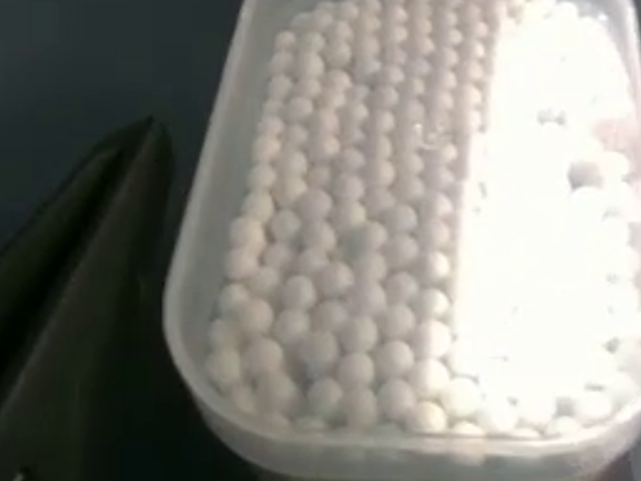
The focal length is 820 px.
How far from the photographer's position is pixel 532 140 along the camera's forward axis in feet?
0.353

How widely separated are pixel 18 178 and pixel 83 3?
70 millimetres

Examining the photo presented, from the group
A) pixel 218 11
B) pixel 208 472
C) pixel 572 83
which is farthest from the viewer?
pixel 218 11

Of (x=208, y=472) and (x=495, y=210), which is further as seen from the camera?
(x=208, y=472)

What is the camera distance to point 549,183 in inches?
4.16

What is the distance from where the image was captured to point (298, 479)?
0.325ft

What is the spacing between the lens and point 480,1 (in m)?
0.117

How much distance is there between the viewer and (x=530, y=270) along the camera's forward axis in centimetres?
10.1

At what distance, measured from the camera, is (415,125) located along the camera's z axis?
10.7 centimetres

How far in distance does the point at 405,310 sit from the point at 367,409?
0.012 metres

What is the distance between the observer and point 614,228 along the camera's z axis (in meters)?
0.104

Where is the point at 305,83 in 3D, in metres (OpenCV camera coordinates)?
(-0.002, -0.022, 0.114)

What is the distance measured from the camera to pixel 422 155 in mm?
105

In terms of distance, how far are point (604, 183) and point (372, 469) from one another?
49mm

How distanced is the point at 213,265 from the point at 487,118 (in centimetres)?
4.1

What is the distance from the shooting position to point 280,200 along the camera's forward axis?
105mm

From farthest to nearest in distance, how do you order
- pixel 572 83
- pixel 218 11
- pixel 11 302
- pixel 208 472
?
pixel 218 11 > pixel 208 472 > pixel 572 83 > pixel 11 302

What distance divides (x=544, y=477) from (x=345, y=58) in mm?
62

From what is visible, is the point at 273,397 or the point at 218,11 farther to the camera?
the point at 218,11

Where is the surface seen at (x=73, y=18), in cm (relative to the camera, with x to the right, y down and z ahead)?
(-7.6, -6.9, 26.1)

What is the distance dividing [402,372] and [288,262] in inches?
0.77

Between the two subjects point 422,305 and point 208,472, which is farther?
point 208,472

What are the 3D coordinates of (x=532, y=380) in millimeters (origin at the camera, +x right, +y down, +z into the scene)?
(25, 17, 96)
